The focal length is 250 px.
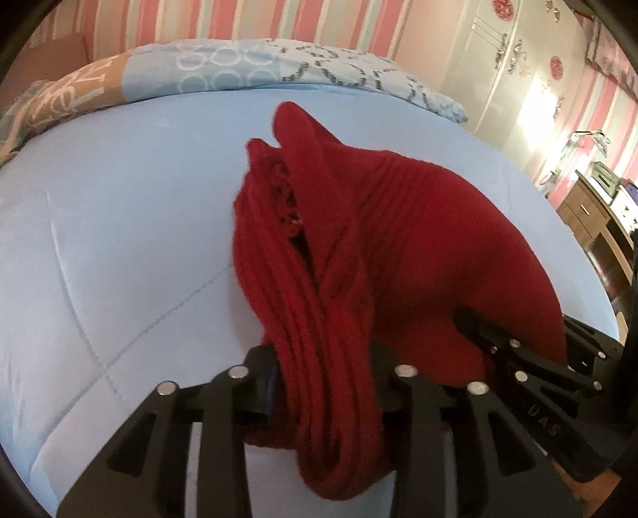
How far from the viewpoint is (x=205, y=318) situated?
14.9cm

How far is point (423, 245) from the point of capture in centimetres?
14.3

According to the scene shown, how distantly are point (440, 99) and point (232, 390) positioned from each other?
3.551ft

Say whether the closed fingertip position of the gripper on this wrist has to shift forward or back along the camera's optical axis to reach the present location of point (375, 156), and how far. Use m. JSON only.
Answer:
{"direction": "forward", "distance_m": 0.047}

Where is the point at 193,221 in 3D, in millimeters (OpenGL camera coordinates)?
(-115, 37, -202)

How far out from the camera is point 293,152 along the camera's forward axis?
0.469 feet

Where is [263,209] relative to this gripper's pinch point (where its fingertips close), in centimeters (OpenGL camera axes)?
(-3.4, 6.6, -1.3)

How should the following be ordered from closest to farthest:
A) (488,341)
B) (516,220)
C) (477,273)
(488,341) < (477,273) < (516,220)

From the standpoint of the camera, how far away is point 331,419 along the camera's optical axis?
0.251ft

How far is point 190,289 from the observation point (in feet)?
0.522

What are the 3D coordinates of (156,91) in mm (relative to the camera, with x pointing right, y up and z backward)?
(-470, 491, -457)

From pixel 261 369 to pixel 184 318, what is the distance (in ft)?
0.307

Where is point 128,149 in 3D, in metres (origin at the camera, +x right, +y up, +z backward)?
(-0.304, 0.179, -0.273)

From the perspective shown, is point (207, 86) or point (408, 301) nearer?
point (408, 301)

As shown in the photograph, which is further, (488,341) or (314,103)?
(314,103)

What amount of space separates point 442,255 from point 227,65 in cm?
72.1

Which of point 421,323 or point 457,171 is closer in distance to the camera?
point 421,323

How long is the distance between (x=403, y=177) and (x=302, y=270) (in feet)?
0.376

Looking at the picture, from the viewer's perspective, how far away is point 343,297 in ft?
0.336

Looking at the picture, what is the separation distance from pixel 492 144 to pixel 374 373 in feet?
6.134

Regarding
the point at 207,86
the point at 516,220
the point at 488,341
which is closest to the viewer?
the point at 488,341

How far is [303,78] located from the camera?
0.565 meters

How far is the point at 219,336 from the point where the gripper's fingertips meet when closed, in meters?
0.067

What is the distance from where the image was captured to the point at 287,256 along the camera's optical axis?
11.7 centimetres

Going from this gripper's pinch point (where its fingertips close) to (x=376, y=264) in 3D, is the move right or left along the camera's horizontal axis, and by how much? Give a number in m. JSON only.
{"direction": "right", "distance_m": 0.031}

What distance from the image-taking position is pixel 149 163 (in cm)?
25.2

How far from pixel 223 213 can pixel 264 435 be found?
18.9cm
